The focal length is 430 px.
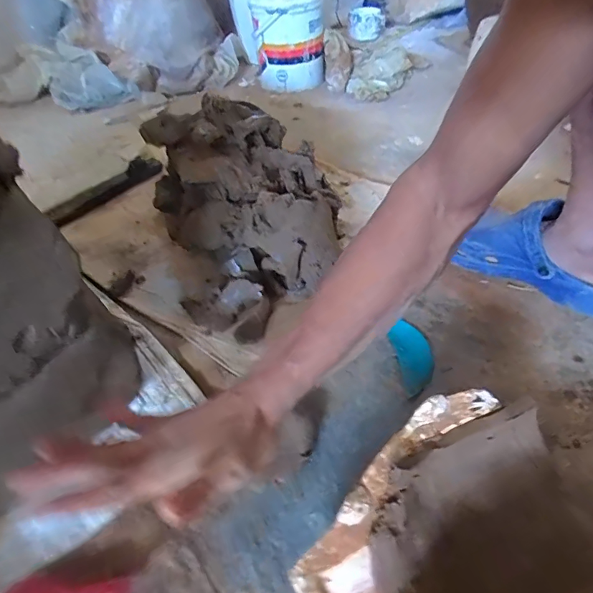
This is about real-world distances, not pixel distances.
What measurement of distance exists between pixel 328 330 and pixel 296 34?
910 millimetres

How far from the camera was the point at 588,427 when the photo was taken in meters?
0.435

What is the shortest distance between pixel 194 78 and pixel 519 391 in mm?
1051

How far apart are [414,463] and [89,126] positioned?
1167mm

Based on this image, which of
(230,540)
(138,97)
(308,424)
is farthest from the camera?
(138,97)

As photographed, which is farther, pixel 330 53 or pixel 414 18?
pixel 414 18

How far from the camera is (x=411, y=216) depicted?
0.366 metres

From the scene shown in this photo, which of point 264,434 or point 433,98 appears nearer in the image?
point 264,434

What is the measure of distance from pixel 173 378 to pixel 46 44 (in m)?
1.155

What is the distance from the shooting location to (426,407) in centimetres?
36.9

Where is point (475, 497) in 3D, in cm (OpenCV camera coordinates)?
(15.2, 17.1, 36.0)

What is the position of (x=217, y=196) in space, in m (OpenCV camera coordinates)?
(-0.104, -0.132, 0.574)

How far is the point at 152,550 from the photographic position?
0.387 m

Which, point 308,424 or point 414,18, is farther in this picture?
point 414,18

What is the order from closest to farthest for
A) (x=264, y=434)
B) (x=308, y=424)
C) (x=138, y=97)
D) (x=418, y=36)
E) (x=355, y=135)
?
(x=264, y=434)
(x=308, y=424)
(x=355, y=135)
(x=138, y=97)
(x=418, y=36)

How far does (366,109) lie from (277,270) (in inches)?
23.63

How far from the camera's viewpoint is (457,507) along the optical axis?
0.358m

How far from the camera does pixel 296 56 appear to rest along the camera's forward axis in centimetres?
104.1

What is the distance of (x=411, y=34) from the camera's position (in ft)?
4.288

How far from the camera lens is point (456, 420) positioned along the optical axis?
36.3cm

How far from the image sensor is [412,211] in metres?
0.366

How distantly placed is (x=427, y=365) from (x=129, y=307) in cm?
40.7

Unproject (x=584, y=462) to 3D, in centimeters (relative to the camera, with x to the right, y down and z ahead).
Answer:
(28.2, 16.3, 41.3)
